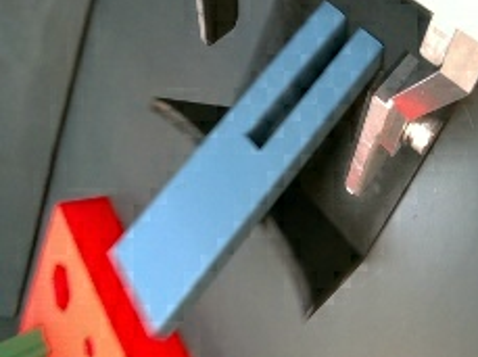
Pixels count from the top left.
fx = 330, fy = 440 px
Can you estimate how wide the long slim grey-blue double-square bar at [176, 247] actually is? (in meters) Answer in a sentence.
The width across the long slim grey-blue double-square bar at [176, 247] works out to 0.04 meters.
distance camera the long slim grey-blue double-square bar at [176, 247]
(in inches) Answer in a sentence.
From the viewpoint of this photo, the long slim grey-blue double-square bar at [176, 247] is 6 inches away.
